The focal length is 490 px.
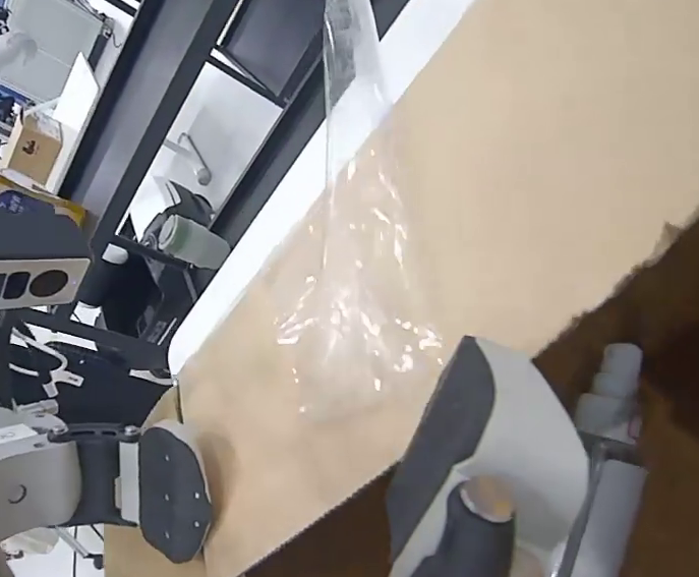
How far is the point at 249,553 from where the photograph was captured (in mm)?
173

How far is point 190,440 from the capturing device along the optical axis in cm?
19.6

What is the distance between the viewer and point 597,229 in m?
0.130

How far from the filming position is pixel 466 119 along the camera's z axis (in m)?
0.170

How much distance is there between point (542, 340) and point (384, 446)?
2.10 inches

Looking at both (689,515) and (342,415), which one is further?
(689,515)

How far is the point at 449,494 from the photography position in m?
0.080

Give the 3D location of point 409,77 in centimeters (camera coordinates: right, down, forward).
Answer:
(4.9, -17.8, 45.3)

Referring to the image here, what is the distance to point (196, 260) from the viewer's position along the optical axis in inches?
33.95

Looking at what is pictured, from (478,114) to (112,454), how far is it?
0.192 metres

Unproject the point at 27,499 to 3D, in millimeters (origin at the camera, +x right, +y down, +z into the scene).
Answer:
(-132, 90, 174)

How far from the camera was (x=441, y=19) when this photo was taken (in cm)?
45.0

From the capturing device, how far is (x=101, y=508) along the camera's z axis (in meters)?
0.195

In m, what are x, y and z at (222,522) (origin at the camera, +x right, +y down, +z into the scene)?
(-0.051, 0.097, 0.189)

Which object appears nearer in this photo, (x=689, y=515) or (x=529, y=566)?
(x=529, y=566)

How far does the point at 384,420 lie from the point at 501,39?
12.5cm

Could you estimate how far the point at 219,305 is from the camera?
0.529 m

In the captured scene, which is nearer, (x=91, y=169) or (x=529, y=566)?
(x=529, y=566)

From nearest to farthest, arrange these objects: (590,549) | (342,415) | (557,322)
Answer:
(557,322) → (342,415) → (590,549)

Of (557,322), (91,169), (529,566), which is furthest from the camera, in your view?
(91,169)

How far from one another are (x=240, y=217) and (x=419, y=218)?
0.772 metres

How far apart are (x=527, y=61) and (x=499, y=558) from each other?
14.0cm
